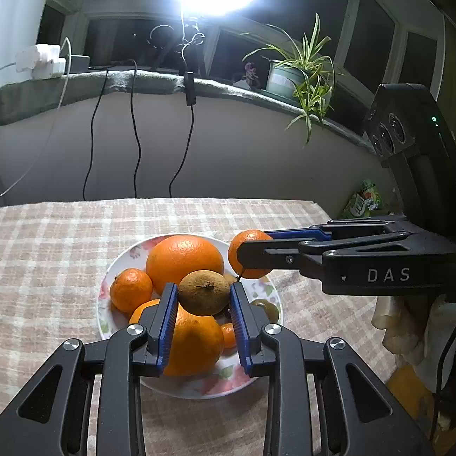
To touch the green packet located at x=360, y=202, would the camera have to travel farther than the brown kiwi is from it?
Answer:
yes
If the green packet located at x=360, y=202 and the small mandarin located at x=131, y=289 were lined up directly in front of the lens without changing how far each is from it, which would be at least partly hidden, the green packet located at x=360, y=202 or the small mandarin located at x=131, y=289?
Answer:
the green packet
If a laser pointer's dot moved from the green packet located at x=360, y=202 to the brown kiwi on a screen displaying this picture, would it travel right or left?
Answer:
left
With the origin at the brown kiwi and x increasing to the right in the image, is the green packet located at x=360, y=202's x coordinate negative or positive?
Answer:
positive
